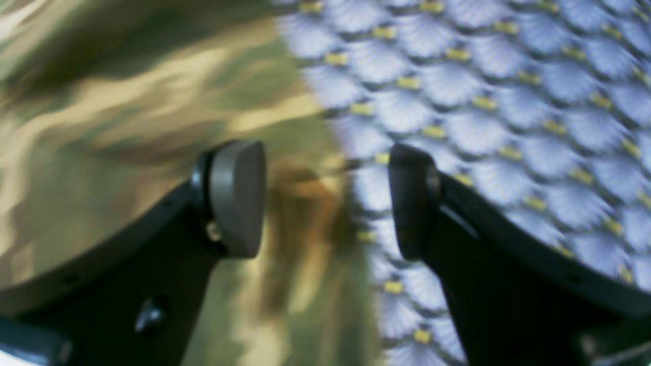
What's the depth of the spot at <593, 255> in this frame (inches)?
5.6in, roughly.
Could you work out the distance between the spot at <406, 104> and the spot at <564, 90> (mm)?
Around 87mm.
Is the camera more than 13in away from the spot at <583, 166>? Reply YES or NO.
NO
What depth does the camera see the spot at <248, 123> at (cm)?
13.2cm or so.
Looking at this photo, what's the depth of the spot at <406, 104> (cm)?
Close to 13.8cm.
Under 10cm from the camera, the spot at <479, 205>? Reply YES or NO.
YES
